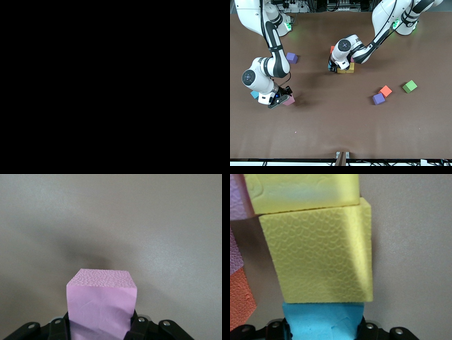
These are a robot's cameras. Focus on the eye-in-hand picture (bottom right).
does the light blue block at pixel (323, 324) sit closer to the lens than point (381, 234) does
yes

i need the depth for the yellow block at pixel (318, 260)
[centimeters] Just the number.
9.3

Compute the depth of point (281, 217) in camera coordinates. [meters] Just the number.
0.086

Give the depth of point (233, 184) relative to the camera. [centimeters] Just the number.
7.8

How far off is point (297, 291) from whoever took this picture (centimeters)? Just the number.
10.6

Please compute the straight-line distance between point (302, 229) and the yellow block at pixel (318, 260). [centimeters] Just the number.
2.0

